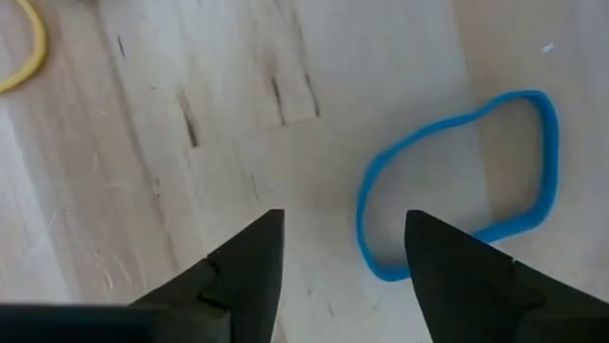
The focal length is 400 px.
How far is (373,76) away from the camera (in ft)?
0.365

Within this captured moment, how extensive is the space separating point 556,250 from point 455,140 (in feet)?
0.153

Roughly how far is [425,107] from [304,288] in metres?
0.064

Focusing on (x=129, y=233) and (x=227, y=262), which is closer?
(x=227, y=262)

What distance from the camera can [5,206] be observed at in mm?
117

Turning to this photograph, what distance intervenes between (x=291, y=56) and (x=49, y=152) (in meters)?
0.075

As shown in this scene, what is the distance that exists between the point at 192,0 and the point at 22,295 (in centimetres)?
10.1

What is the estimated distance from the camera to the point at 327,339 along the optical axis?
123 mm

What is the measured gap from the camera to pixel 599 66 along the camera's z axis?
0.111 metres

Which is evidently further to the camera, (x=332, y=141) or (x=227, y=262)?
(x=332, y=141)

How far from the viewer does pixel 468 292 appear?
72 millimetres

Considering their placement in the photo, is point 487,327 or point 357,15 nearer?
point 487,327

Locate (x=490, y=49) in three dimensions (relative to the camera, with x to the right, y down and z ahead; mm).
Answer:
(53, -34, 110)

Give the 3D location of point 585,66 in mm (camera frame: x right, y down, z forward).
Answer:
(80, -30, 111)

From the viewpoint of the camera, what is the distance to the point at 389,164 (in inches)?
4.52

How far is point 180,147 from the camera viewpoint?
0.114 m

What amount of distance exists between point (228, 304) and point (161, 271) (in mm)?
67

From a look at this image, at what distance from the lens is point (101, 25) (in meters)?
0.109

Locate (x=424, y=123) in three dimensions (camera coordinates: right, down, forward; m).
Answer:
(0.034, -0.014, 0.113)

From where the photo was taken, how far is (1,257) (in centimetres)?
11.9

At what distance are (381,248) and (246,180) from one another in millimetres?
44
